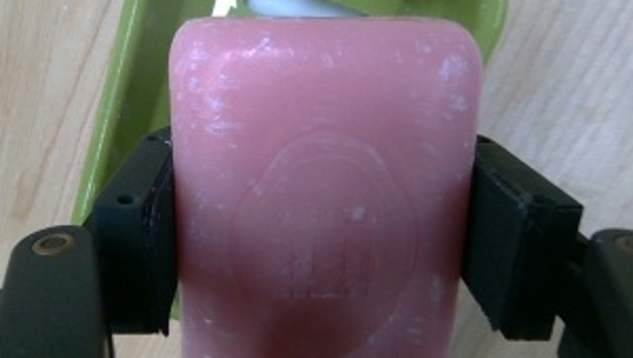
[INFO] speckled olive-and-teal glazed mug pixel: Speckled olive-and-teal glazed mug not found.
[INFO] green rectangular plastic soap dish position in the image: (133, 81)
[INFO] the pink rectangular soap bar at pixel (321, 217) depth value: 7.6cm.
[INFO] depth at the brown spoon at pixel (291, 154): Not in this picture.
